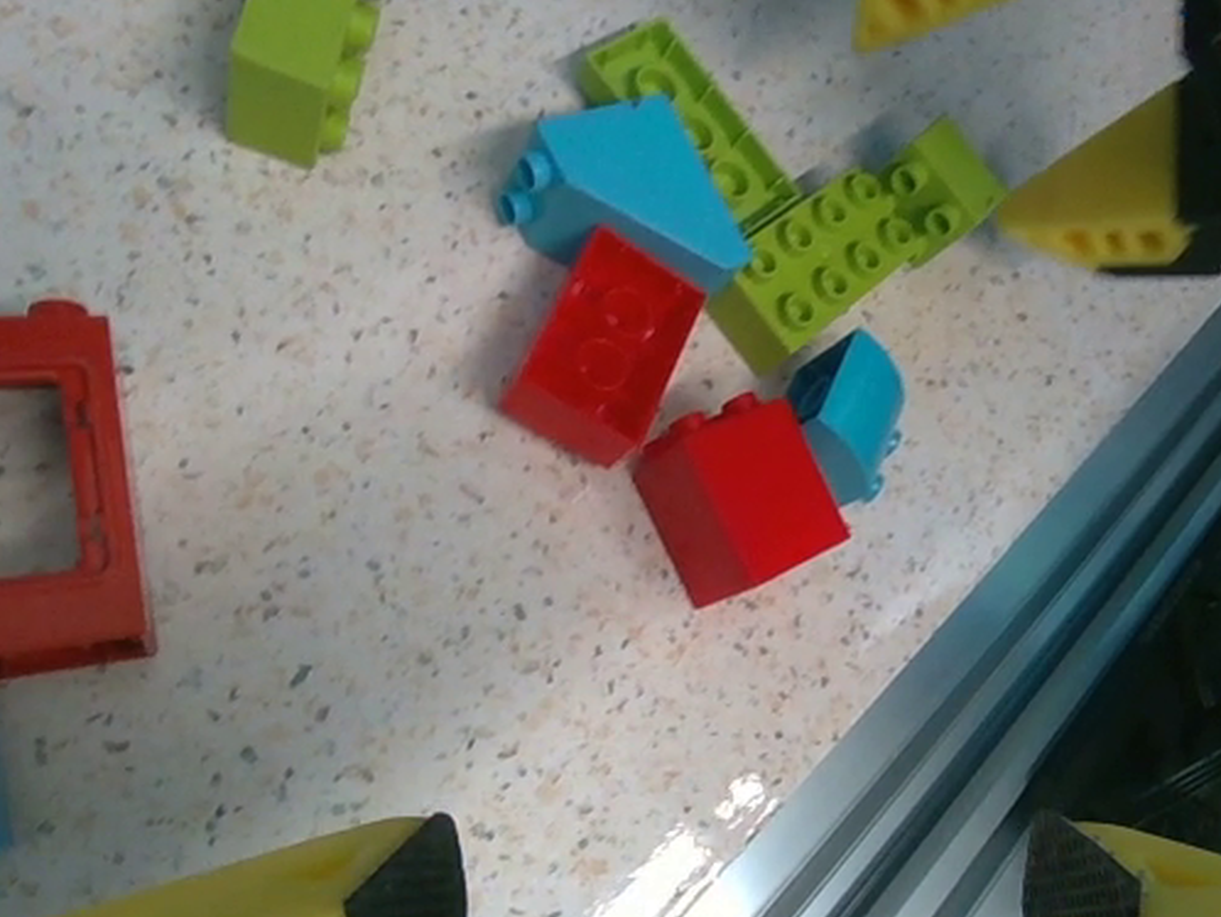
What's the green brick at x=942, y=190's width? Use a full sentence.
To grasp the green brick at x=942, y=190, the gripper must open about 2.9 centimetres.
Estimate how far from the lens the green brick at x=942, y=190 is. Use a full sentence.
Relative to the camera, the green brick at x=942, y=190 sits at a depth of 28.2 centimetres.
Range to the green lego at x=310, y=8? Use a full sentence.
The estimated depth of the green lego at x=310, y=8 from the camera is 19.9 centimetres.
